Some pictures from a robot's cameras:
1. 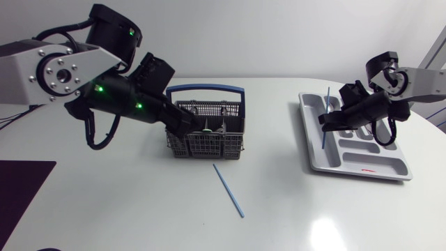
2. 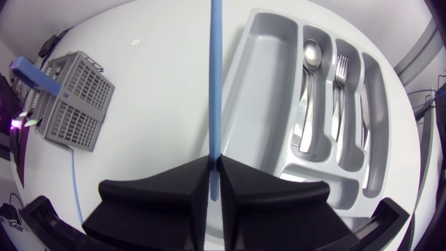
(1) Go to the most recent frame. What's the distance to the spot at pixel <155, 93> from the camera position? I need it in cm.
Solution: 25.4 cm
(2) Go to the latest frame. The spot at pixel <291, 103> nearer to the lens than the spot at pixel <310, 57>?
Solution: yes
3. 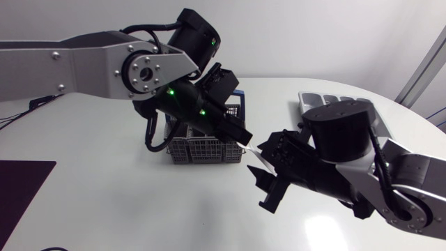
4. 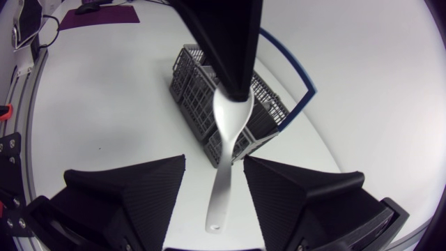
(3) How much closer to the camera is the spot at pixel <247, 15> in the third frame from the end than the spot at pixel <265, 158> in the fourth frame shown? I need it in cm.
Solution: 5.6 cm
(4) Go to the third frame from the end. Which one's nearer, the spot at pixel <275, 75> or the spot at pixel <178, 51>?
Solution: the spot at pixel <275, 75>
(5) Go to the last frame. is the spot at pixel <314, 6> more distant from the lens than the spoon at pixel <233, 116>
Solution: yes
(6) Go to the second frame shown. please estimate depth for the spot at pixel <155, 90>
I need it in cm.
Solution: 25.7 cm
